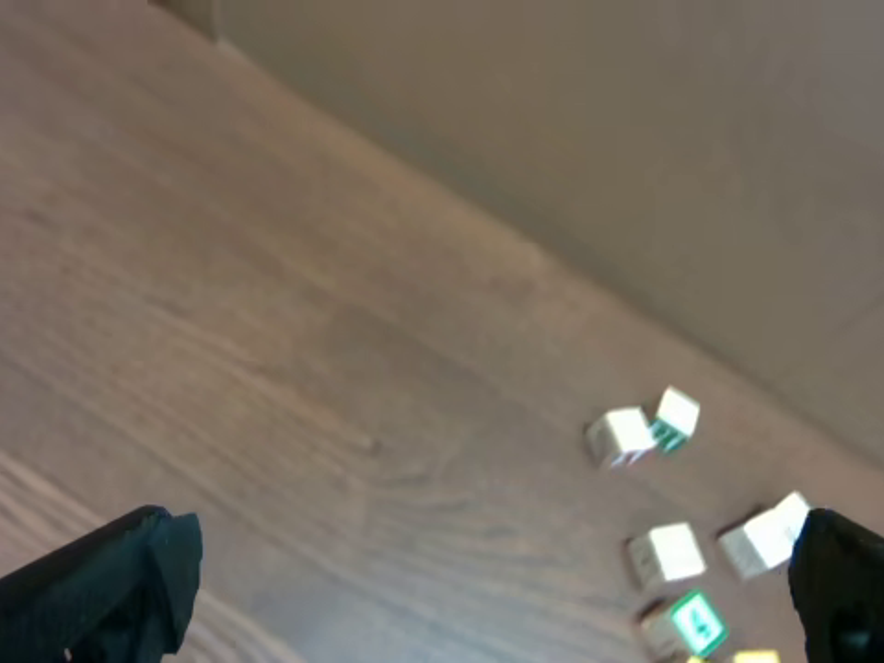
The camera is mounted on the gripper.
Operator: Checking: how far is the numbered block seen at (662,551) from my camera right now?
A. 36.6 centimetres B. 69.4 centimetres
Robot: A.
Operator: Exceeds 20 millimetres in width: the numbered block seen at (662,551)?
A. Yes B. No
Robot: A.
